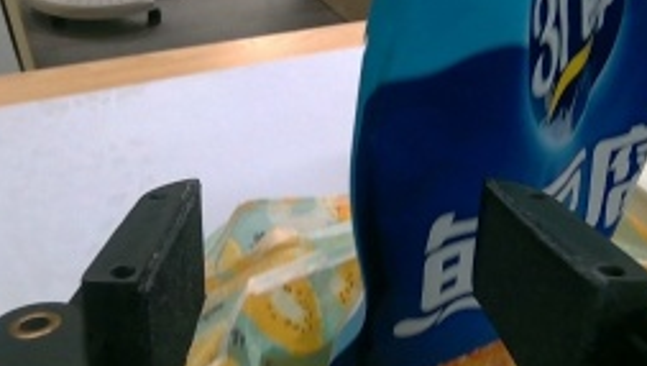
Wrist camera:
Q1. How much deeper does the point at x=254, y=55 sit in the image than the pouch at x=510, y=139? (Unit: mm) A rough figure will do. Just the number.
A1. 439

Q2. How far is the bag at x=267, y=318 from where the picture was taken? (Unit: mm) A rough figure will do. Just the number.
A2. 207

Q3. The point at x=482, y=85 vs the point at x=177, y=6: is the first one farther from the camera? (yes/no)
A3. no

